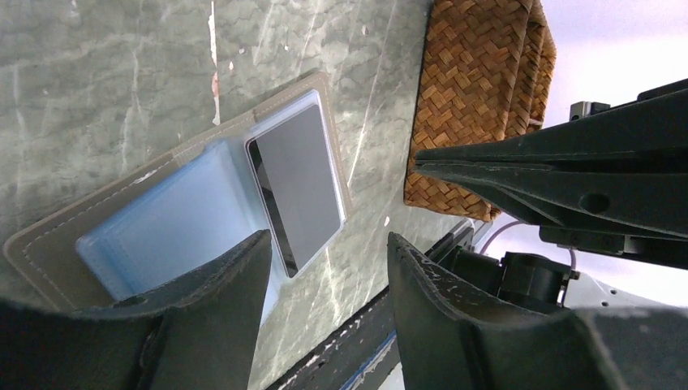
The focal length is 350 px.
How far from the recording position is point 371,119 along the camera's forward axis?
10.30 inches

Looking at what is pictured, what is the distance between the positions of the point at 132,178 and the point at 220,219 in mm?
38

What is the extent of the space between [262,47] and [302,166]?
63mm

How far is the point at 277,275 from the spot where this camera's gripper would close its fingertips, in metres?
0.062

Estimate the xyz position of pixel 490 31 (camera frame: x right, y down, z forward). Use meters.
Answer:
(0.116, -0.130, 0.273)

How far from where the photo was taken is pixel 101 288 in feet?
0.419

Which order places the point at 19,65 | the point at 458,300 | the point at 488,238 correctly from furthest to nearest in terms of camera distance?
the point at 488,238
the point at 19,65
the point at 458,300

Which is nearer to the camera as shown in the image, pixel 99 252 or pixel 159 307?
pixel 159 307

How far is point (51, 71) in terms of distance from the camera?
0.105 m

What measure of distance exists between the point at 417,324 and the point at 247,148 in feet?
0.350

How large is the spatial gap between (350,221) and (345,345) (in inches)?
4.50

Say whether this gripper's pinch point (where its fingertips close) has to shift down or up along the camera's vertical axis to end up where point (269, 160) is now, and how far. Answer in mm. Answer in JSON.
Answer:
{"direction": "up", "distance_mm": 35}

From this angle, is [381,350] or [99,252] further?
[381,350]

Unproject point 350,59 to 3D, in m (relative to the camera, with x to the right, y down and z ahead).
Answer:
(0.005, -0.088, 0.224)

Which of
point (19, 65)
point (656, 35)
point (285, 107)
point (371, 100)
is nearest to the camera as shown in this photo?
point (19, 65)

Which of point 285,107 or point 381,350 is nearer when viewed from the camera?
point 285,107

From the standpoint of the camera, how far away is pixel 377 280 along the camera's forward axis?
32.8 cm

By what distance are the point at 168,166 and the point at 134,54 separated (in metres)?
0.042

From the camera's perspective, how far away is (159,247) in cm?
13.0

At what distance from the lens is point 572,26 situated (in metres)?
0.588

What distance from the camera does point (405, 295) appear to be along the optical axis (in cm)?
10.3

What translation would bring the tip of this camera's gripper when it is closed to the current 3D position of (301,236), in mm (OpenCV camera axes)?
(-18, 5, 54)

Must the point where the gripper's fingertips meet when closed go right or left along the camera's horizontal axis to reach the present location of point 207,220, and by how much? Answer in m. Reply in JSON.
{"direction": "left", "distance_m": 0.051}

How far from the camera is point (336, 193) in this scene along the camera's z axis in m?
0.229

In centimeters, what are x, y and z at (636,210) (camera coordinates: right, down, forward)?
(10.4, 0.5, 12.3)

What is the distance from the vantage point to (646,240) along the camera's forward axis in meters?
0.151

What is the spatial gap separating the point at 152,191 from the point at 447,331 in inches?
4.38
